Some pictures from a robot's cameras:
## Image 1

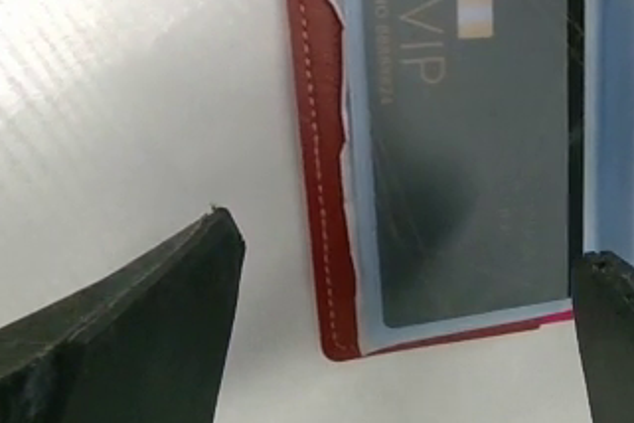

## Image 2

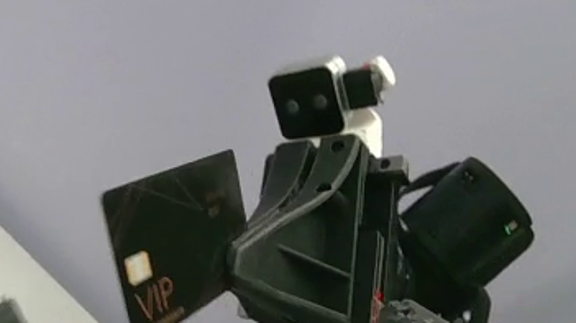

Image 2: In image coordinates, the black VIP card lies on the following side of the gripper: left.
